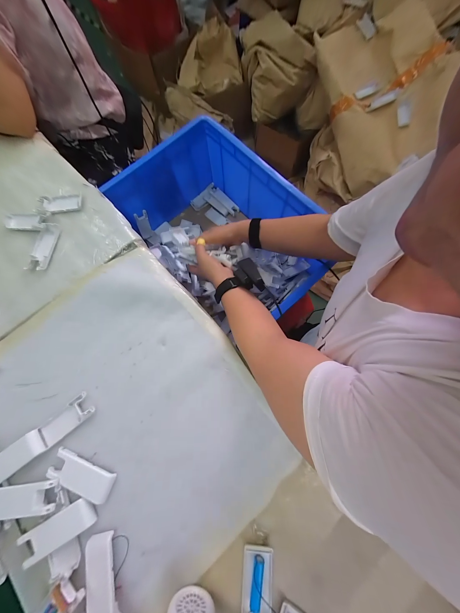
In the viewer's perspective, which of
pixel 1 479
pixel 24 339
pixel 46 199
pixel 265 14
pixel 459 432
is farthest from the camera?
pixel 265 14

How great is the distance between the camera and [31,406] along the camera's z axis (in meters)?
0.356

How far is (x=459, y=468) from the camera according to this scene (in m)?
0.098

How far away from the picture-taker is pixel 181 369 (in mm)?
366

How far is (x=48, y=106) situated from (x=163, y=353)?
2.298 ft

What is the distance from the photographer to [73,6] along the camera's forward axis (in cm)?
135.3

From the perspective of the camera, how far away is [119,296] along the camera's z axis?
1.277 feet

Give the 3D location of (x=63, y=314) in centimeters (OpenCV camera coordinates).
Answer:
(-30.4, 1.5, 38.9)

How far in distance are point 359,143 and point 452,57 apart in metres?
0.308

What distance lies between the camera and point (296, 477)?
12.27 inches

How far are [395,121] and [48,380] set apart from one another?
1262mm

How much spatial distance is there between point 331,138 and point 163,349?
123.0 cm

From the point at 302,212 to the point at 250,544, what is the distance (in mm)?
614

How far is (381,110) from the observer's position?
77.3cm

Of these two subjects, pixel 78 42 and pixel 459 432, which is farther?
pixel 78 42

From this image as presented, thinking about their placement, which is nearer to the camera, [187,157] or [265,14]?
[187,157]

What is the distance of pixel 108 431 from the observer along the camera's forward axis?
1.123ft

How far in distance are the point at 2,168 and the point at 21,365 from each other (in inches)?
17.77

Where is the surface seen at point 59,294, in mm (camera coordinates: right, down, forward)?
(-323, -22, 403)

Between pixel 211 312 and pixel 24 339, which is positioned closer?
pixel 24 339

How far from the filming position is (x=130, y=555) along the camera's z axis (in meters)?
0.300

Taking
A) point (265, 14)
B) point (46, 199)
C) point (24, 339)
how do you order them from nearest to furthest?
point (24, 339)
point (46, 199)
point (265, 14)

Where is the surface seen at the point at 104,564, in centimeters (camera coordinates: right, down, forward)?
(-17.0, 35.1, 28.9)
